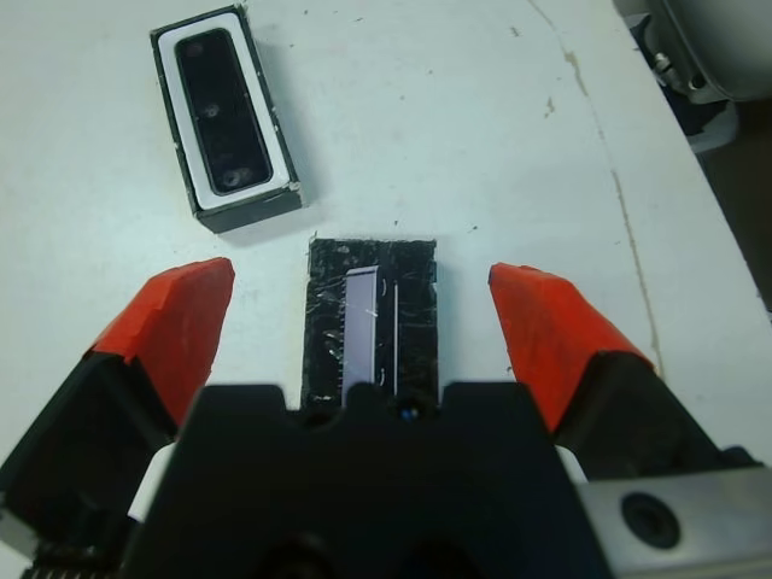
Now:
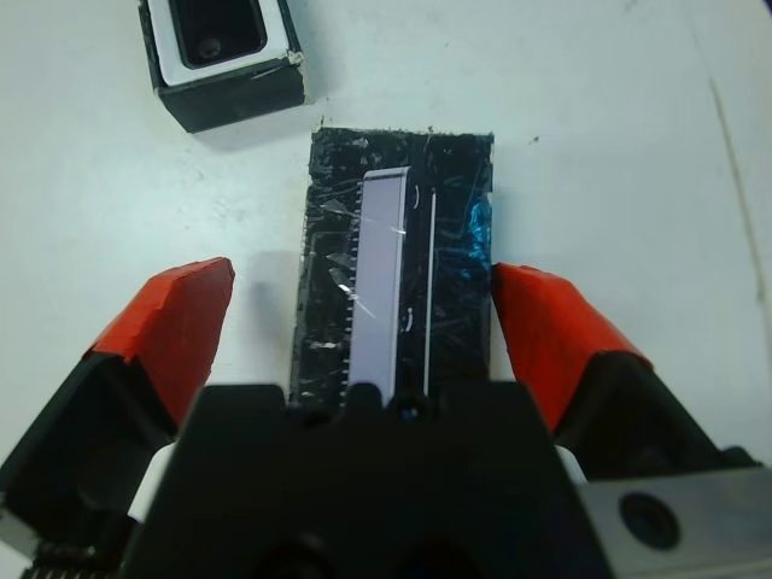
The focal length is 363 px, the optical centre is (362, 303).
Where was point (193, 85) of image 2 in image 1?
[221, 208]
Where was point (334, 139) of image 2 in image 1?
[325, 247]
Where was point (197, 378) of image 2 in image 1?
on the gripper
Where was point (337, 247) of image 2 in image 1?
[329, 326]
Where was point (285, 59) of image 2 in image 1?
[287, 188]
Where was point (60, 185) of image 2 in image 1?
[116, 275]
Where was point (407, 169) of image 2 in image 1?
[377, 267]
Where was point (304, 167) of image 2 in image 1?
[302, 256]
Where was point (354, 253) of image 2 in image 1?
[341, 330]
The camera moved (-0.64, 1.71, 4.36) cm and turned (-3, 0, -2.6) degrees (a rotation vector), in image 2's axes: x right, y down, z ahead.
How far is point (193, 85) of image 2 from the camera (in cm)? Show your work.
Same point in image 1: (221, 208)
Lens distortion: small
Corrected for the turn = (221, 208) rotated by (3, 0, 2.6) degrees = (224, 181)
Disparity in y = 181 - 85 = 96 px
Pixels from centre = 181 - 303 = -122 px
Depth = (focal length * move down - pixels from centre * move ahead) / disparity = (363 * 1.71 - (-122) * 4.36) / 96 = (620.73 - (-531.92)) / 96 = 1152.65 / 96 = 12.0 cm
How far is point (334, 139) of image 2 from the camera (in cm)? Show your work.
Same point in image 1: (325, 247)
Lens distortion: small
Corrected for the turn = (325, 247) rotated by (3, 0, 2.6) degrees = (328, 226)
Disparity in y = 226 - 139 = 87 px
Pixels from centre = 226 - 303 = -77 px
Depth = (focal length * move down - pixels from centre * move ahead) / disparity = (363 * 1.71 - (-77) * 4.36) / 87 = (620.73 - (-335.72)) / 87 = 956.45 / 87 = 11.0 cm
